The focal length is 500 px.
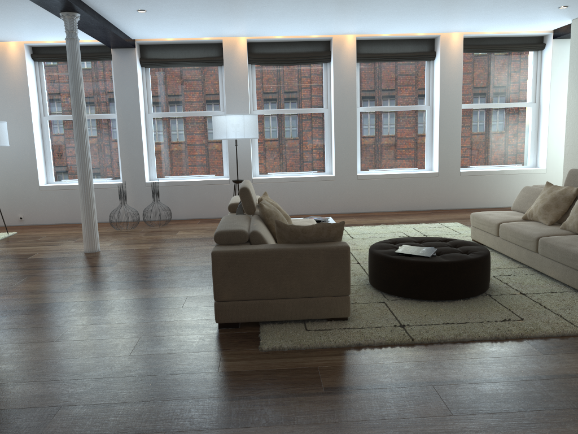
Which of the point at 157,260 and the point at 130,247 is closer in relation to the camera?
the point at 157,260

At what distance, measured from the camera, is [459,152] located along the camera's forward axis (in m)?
8.83

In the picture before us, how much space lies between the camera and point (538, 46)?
8825 millimetres

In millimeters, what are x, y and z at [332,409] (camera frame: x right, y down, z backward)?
(222, 978, -2539)

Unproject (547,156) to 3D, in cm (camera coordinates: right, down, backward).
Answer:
(461, -107, -892)

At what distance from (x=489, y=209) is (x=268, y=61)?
4666 mm

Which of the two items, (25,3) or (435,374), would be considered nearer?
(435,374)

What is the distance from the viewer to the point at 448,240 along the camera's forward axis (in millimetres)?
4778

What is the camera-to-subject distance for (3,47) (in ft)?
26.7

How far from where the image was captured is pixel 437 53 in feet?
28.5

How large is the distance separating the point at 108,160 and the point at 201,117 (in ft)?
5.96

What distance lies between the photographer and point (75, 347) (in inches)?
135

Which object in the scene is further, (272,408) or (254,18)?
(254,18)

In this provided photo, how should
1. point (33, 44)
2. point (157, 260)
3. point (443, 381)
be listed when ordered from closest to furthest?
point (443, 381)
point (157, 260)
point (33, 44)

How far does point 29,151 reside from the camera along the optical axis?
8.43 m

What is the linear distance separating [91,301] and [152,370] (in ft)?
5.42

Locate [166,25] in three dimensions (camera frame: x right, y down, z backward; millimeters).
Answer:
(-1751, -2734, -7141)

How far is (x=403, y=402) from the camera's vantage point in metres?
2.59

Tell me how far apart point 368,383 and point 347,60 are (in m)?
6.74

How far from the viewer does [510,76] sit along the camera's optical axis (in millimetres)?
9038

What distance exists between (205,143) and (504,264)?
5562 mm

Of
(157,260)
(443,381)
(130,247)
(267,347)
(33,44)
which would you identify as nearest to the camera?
(443,381)

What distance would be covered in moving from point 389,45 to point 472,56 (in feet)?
5.04
